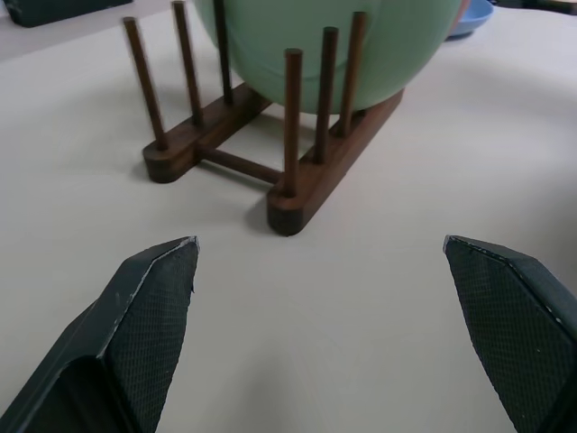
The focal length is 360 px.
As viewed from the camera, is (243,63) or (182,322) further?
(243,63)

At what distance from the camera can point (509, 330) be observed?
72 mm

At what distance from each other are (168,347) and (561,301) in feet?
0.256

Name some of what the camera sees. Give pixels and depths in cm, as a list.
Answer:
- green plate [391, 50]: 21.2 cm
- rack [261, 172]: 23.0 cm

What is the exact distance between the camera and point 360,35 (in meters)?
0.202

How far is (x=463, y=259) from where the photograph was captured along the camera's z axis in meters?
0.092

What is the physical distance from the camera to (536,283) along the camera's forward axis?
6.8 centimetres

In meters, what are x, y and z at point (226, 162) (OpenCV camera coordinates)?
(-0.042, -0.037, 0.240)

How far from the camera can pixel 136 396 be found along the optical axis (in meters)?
0.063

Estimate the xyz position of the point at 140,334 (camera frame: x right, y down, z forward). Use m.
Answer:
(-0.028, 0.022, 0.066)

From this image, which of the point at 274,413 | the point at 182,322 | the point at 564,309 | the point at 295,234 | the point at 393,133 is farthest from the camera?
the point at 393,133

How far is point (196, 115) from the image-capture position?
0.256 m

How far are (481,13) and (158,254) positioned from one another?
61.0 centimetres

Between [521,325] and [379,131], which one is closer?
[521,325]

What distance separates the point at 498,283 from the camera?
77 millimetres

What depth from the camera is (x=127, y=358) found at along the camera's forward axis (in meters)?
0.061

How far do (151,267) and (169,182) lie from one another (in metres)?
0.176

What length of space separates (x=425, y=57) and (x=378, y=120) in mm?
70
